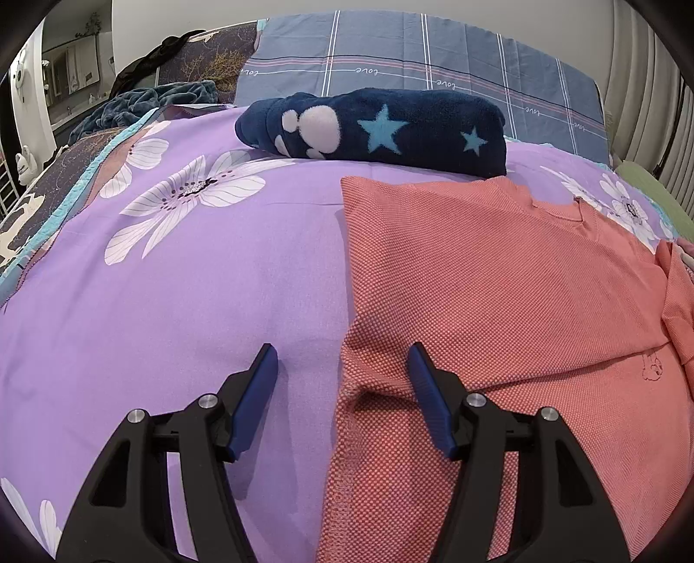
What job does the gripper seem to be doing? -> Folding clothes
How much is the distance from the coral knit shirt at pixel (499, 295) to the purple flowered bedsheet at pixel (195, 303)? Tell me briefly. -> Close to 17.4 cm.
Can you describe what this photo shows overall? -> A gripper with two dark fingers is held over a bed, where a coral garment is laid out and partly folded. Behind it is a rolled or folded navy fabric item with stars, and farther back are blue patterned bedding, some other cloth and a curtain.
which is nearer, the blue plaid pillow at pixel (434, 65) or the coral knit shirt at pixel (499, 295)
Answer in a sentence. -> The coral knit shirt is nearer the lens.
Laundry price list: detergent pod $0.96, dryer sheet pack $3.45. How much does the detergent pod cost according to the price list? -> The detergent pod costs $0.96.
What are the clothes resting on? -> They are resting on a bed covered with a purple sheet with white flowers.
